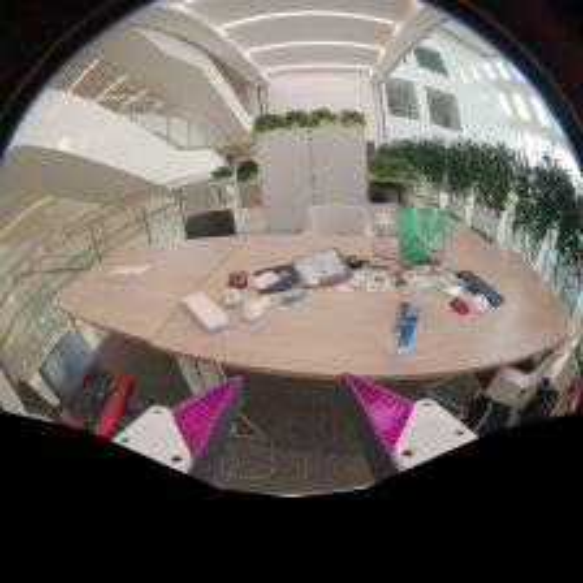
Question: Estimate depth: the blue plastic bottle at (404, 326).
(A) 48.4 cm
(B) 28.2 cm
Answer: A

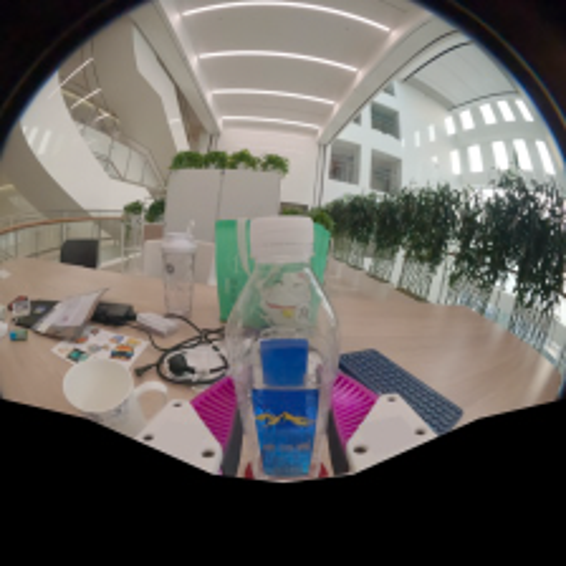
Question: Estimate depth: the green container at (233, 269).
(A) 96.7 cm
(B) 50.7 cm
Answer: B

